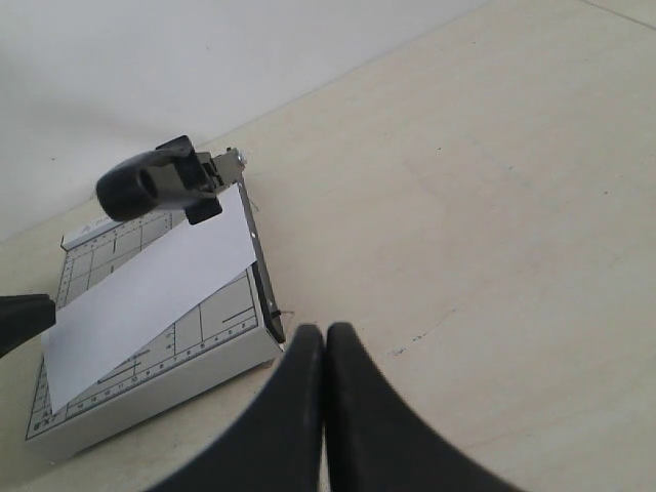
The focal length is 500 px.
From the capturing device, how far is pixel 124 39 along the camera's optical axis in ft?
1.75

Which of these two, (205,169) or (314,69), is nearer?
(205,169)

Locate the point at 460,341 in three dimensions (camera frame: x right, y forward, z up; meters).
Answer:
(0.081, 0.304, -0.070)

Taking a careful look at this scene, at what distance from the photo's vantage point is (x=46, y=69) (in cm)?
53.2

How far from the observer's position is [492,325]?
30.4 cm

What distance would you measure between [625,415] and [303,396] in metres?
0.23

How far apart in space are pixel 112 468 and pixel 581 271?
324mm

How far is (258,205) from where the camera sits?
485 millimetres

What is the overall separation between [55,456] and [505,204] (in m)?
0.36

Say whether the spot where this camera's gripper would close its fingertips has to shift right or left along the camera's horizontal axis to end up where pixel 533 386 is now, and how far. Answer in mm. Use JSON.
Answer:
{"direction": "right", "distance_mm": 110}

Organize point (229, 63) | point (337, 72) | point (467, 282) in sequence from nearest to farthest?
1. point (467, 282)
2. point (229, 63)
3. point (337, 72)

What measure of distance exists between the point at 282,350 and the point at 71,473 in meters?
0.17

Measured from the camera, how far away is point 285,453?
6.7 cm

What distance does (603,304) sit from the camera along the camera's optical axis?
0.29m

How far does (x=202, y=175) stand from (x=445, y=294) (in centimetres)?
17.2

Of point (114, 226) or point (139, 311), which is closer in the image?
point (139, 311)

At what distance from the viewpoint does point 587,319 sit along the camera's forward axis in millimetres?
285

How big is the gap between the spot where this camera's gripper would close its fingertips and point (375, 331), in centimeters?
21.8

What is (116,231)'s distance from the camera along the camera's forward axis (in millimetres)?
478

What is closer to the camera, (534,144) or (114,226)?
(534,144)

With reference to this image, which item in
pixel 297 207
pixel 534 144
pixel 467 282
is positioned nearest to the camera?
pixel 467 282

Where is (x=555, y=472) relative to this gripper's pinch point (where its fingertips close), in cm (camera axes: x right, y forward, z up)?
(10.8, 11.9, -8.4)

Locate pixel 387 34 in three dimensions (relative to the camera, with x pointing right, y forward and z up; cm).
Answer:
(7.3, 59.9, 22.5)

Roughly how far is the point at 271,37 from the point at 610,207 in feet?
1.30

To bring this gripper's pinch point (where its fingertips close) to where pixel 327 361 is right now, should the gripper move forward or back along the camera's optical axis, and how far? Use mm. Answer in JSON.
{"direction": "back", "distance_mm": 24}

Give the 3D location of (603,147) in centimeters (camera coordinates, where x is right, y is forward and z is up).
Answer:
(20.2, 37.1, 5.7)

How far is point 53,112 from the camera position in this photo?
0.56 m
